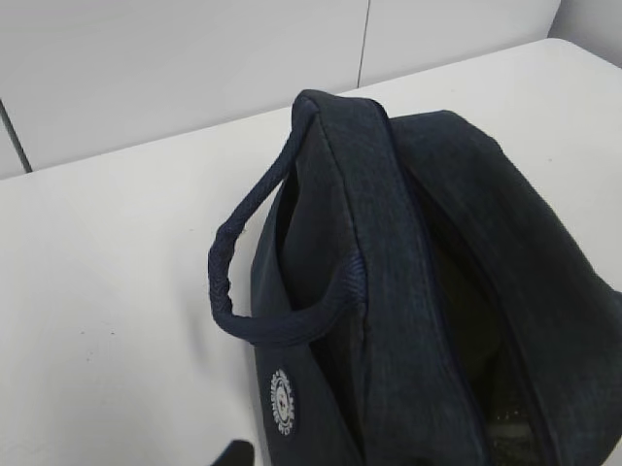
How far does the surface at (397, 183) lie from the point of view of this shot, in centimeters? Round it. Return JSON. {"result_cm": 21}
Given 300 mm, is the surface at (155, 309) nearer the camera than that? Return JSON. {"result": false}
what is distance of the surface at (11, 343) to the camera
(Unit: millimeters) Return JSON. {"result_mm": 375}
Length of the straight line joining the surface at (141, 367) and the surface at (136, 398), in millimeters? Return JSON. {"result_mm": 25}
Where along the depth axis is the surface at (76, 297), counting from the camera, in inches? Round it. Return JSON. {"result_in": 16}
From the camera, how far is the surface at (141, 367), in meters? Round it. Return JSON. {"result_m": 0.37}
